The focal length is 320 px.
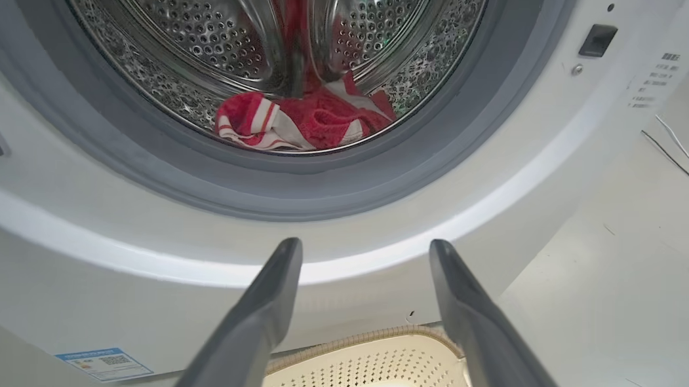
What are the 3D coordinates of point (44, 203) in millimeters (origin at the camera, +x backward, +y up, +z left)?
(-216, -6, 195)

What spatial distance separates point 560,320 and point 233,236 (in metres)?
0.579

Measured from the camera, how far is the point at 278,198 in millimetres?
261

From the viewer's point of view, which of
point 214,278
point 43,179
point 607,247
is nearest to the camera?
point 43,179

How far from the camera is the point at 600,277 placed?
610 millimetres

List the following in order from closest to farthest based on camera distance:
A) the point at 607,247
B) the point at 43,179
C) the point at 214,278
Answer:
the point at 43,179 < the point at 214,278 < the point at 607,247

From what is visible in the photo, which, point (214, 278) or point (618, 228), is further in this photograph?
point (618, 228)

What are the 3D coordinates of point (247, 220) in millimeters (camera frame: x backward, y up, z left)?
(-272, -23, 79)

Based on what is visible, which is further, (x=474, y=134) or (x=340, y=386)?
(x=340, y=386)

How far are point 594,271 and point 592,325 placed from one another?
0.440ft

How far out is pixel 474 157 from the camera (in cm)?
26.3

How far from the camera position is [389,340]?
15.13 inches

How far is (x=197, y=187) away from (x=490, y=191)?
250 mm

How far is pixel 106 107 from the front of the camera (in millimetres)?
193

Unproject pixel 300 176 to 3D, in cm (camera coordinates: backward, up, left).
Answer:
(-28.2, 1.4, 3.7)

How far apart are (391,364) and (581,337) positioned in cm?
36.0

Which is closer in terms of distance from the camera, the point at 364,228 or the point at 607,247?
the point at 364,228

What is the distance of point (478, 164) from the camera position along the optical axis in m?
0.270

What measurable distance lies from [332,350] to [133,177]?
0.257 metres

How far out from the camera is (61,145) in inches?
7.50

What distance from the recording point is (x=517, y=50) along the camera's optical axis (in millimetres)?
196

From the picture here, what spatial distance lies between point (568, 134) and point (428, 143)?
11.7 cm

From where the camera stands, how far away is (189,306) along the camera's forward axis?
1.058ft
